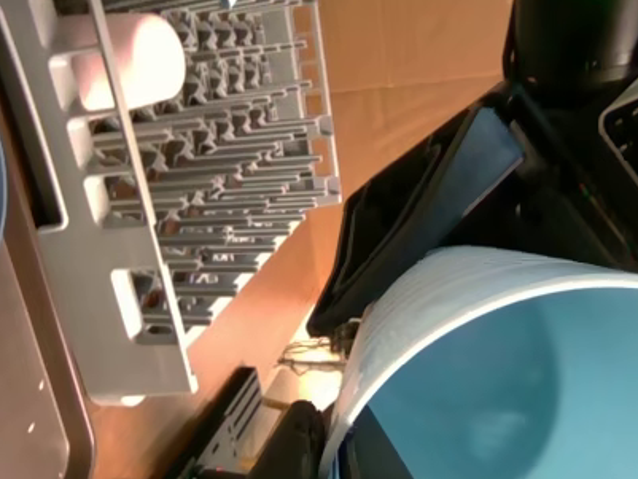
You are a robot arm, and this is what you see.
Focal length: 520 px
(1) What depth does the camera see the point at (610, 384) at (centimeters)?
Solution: Maybe 12.8cm.
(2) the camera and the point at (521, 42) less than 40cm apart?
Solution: yes
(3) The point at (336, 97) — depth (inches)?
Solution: Looks like 35.5in.
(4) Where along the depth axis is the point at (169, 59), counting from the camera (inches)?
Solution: It's about 14.2in away.
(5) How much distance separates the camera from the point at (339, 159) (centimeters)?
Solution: Roughly 93.6cm from the viewpoint.
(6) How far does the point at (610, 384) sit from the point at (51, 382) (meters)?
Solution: roughly 0.388m
